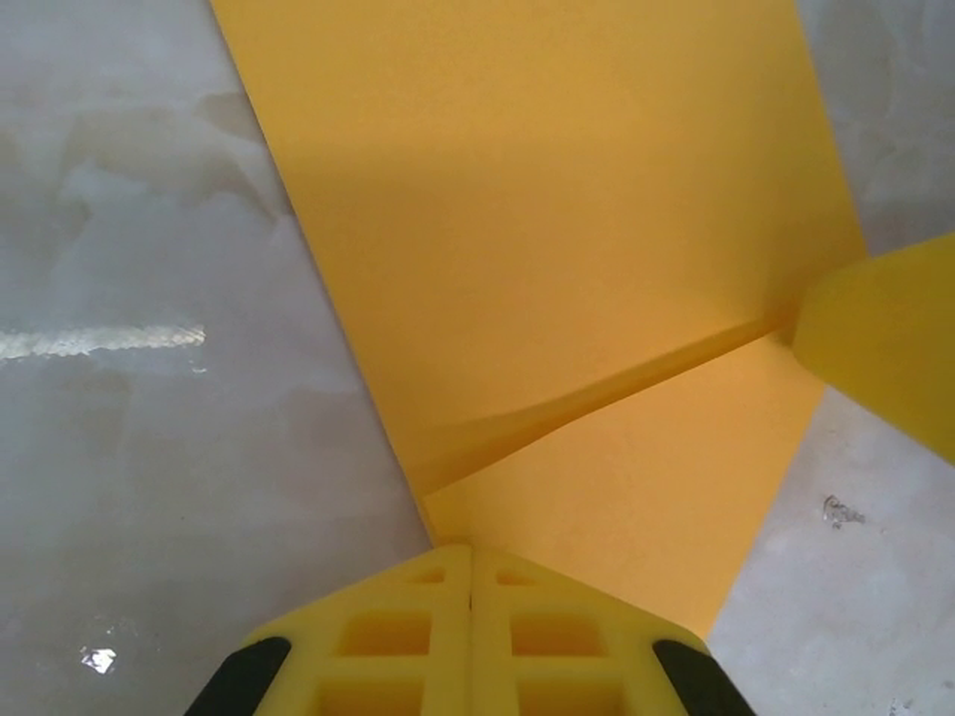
the orange paper sheet at [561, 202] offset from the gripper tips along pointing direction: 3.9 centimetres
offset from gripper axis to the orange paper sheet at [561, 202]: 1.6 centimetres right, 5.1 centimetres up
